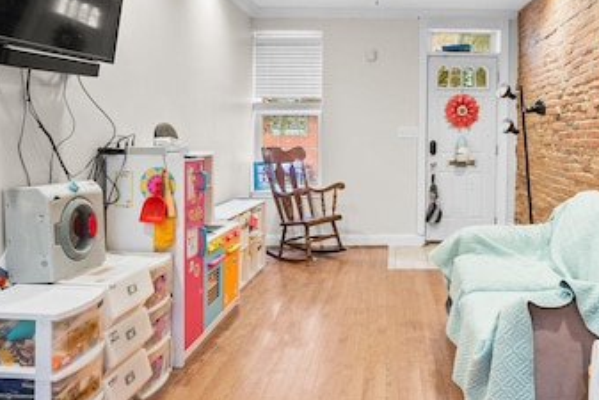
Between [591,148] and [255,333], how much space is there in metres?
2.54

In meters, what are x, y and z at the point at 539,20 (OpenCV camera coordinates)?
(2.21, -1.65, 4.16)

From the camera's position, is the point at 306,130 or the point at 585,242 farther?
the point at 306,130

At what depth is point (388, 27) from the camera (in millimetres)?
5133

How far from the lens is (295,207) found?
17.2 feet

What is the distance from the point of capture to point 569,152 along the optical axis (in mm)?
3518

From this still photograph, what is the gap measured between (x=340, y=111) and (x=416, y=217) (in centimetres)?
143

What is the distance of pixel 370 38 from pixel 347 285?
8.61 feet

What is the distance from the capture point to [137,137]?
125 inches

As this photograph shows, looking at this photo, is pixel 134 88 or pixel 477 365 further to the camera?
pixel 134 88

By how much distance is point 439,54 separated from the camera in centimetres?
514

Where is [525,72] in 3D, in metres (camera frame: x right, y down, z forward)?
(2.29, -1.29, 4.67)

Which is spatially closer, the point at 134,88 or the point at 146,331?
the point at 146,331

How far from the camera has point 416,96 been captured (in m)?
5.19

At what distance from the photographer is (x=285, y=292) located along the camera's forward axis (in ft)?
13.7

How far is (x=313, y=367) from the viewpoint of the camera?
114 inches

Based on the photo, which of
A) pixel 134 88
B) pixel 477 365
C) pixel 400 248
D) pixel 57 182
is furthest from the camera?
pixel 400 248

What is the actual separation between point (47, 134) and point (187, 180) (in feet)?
2.37

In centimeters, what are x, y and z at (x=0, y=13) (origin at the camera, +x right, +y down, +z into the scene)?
(-103, -67, 190)

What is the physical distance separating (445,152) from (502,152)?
62 cm

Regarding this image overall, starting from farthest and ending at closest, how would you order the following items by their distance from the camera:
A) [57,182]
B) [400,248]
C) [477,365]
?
[400,248], [57,182], [477,365]

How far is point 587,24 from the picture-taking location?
3.09 meters

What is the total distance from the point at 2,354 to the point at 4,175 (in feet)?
2.21
